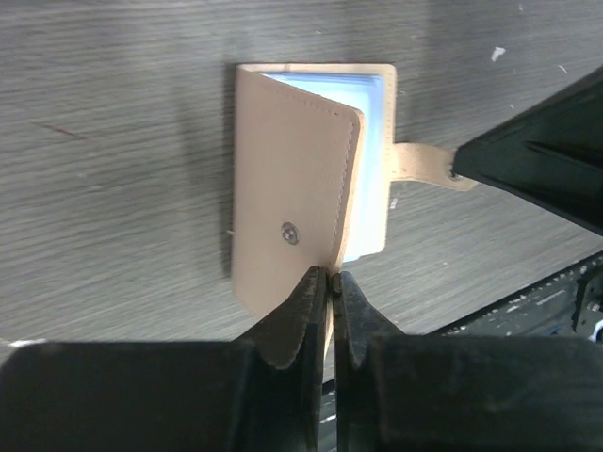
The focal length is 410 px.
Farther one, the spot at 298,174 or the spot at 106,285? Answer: The spot at 106,285
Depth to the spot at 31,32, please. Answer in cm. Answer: 14.3 cm
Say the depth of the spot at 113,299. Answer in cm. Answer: 18.9 cm
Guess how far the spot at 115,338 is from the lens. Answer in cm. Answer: 19.6 cm
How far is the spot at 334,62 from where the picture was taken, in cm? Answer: 18.9 cm
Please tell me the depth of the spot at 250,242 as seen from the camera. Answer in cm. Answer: 18.6 cm
